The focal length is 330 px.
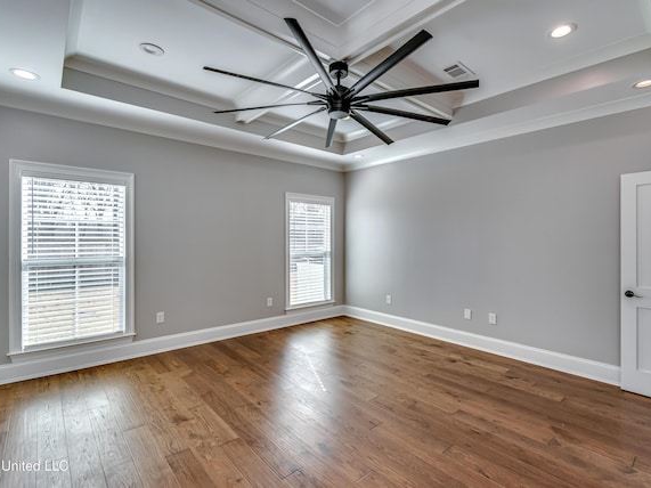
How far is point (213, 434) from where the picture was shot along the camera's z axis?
2410mm

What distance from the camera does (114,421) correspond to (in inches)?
102

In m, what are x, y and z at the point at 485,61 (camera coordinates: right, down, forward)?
(1.42, -1.62, 2.91)

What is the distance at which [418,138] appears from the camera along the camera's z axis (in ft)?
13.9

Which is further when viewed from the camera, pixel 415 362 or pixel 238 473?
pixel 415 362

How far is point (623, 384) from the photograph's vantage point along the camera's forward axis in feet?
10.00

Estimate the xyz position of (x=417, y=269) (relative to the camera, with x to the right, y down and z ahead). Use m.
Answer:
(1.38, 0.38, 4.94)

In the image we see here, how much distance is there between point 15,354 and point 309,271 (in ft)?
12.0

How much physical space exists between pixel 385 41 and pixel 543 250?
2831mm

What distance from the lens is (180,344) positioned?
14.0 feet

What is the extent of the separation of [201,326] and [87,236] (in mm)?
1704

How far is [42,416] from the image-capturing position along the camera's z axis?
2.67 meters

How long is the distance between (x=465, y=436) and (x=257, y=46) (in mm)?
3405

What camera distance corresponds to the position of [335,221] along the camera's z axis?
19.7ft

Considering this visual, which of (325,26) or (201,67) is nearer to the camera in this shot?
(325,26)

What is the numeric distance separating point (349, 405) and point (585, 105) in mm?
3575

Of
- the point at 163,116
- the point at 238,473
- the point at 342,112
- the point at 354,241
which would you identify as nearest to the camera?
the point at 238,473

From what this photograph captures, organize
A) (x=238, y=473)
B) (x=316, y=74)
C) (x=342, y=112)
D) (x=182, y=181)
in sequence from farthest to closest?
(x=182, y=181), (x=316, y=74), (x=342, y=112), (x=238, y=473)

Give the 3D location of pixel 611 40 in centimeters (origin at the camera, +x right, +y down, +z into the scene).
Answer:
(225, -160, 257)

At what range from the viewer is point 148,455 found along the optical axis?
2191 mm

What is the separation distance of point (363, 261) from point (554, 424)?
3.64 m

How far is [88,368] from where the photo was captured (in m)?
3.61

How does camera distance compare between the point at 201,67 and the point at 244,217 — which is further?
the point at 244,217
